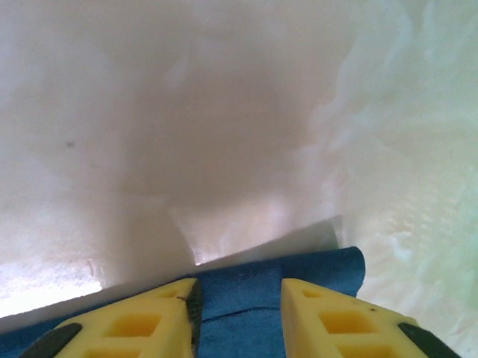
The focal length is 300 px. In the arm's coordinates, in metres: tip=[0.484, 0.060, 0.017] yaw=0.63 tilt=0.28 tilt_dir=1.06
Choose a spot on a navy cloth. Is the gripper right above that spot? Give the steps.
Navy cloth: pixel (241, 326)
Spot straight below the gripper: (239, 288)
Offset right in the image ≈ 0.001 m
Offset up in the image ≈ -0.018 m
Image right, in the arm's axes = (cos(yaw), sin(yaw)) = (cos(0.63), sin(0.63)) = (0.808, 0.589)
Image up, in the arm's axes = (-sin(yaw), cos(yaw)) = (-0.589, 0.808)
Move = offset right * image right + offset up * image up = 0.001 * (0.808, 0.589) + (-0.018) * (-0.589, 0.808) = (0.011, -0.014) m
Target = tip + move = (0.484, 0.060) + (0.011, -0.014) = (0.495, 0.046) m
Length of the move = sqrt(0.011^2 + (-0.014)^2) = 0.018 m
Lined up (within 0.02 m)? 0.018 < 0.02, so yes
